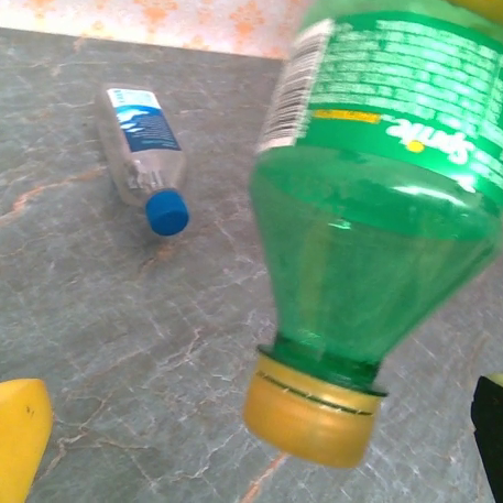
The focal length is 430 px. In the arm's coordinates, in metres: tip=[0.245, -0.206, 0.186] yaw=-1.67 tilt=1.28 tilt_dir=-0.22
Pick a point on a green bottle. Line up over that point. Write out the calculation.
Green bottle: pixel (390, 195)
Spot straight below the gripper: (250, 408)
Error right in the picture: about 0.012 m
Error up in the picture: about 0.025 m
Picture right, in the arm's axes = (cos(yaw), sin(yaw)) = (cos(-1.67), sin(-1.67)) = (-0.099, -0.995)
Picture up, in the arm's axes = (-sin(yaw), cos(yaw)) = (0.995, -0.099)
Move = error right * picture right + error up * picture up = 0.012 * (-0.099, -0.995) + 0.025 * (0.995, -0.099) = (0.024, -0.014) m
New position = tip + move = (0.245, -0.206) + (0.024, -0.014) = (0.269, -0.220) m
Distance to move = sqrt(0.024^2 + (-0.014)^2) = 0.028 m
Lined up to begin with (within 0.02 m)? 0.028 >= 0.02, so no
